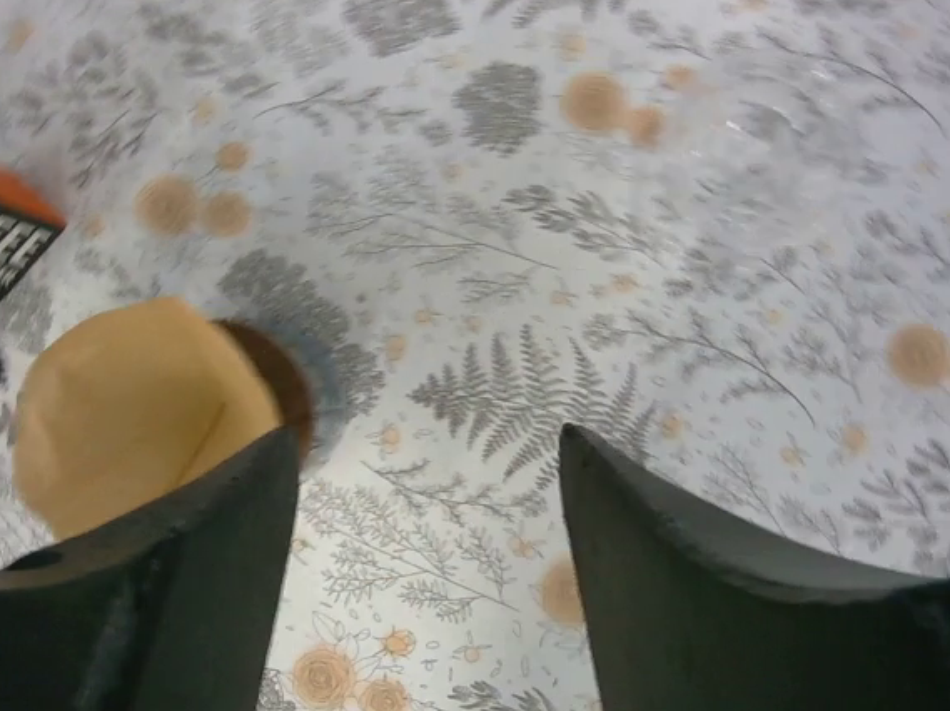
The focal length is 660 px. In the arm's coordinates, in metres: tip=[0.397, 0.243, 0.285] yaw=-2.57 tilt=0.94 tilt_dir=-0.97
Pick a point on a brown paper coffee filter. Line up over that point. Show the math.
Brown paper coffee filter: at (146, 396)
Spot straight below the gripper: (451, 416)
Error right in the picture ≈ -0.124 m
Error up in the picture ≈ 0.012 m
Picture right, in the arm's axes = (cos(yaw), sin(yaw)) = (cos(-2.57), sin(-2.57)) = (-0.841, -0.541)
Picture up, in the arm's axes = (-sin(yaw), cos(yaw)) = (0.541, -0.841)
Move = error right × picture right + error up × picture up = -0.124 × (-0.841, -0.541) + 0.012 × (0.541, -0.841) = (0.111, 0.057) m
Goal = tip + move = (0.397, 0.243) + (0.111, 0.057) = (0.508, 0.300) m
Length of the move = √(0.111² + 0.057²) = 0.125 m
Lined up to begin with (within 0.02 m)? 0.125 ≥ 0.02, so no
